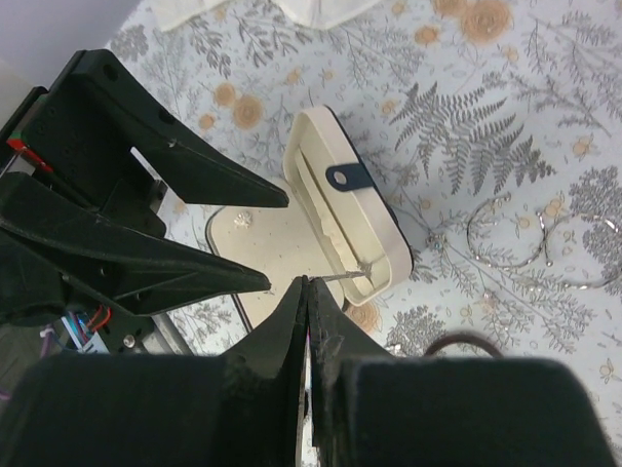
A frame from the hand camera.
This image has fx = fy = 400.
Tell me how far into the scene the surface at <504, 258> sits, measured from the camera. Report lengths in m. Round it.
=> Close to 0.36 meters.
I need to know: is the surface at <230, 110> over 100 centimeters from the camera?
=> no
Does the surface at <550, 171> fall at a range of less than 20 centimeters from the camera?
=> no
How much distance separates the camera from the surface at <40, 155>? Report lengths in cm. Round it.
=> Around 17 centimeters.
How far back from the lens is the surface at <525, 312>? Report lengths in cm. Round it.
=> 35 centimeters from the camera.
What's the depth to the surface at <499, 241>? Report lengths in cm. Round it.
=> Roughly 37 centimeters.
